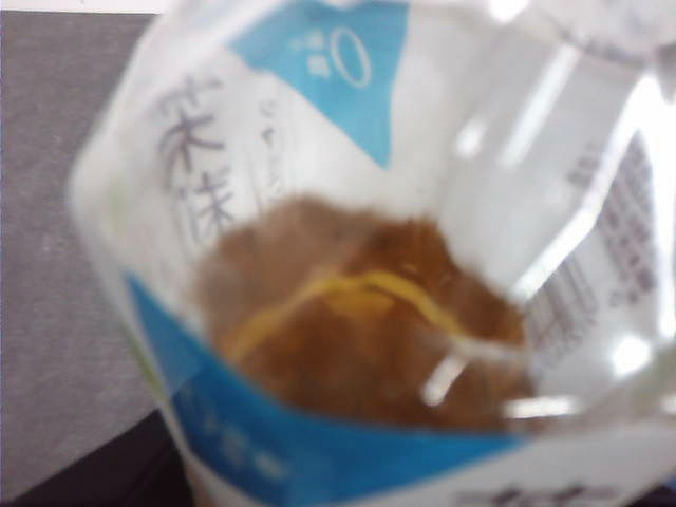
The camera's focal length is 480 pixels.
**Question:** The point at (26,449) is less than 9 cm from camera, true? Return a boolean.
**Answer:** false

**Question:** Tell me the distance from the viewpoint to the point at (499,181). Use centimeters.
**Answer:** ~24.7 cm

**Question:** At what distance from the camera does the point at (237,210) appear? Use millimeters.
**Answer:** ~220 mm

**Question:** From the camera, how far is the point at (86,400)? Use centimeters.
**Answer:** ~24.1 cm

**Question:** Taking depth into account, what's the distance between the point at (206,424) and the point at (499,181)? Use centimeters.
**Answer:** ~19.9 cm

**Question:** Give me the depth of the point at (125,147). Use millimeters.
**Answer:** ~237 mm

